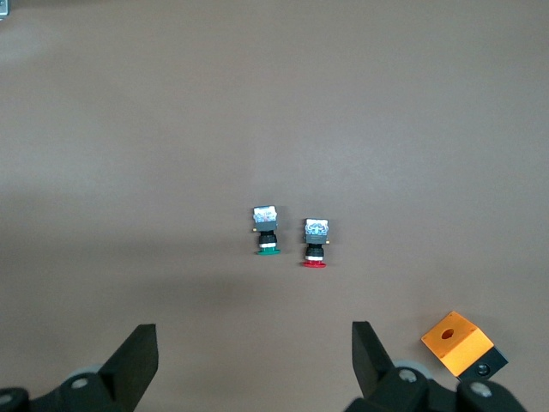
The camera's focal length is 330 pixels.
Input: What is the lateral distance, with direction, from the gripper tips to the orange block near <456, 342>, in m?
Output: right 0.272 meters
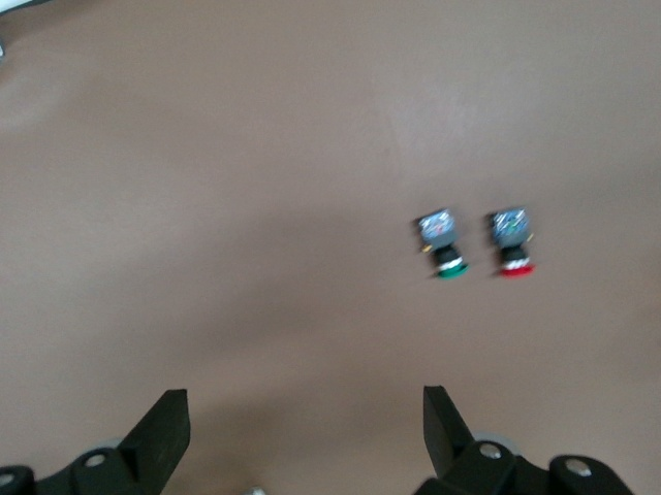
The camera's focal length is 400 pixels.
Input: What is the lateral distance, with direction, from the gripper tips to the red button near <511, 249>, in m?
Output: right 0.220 meters
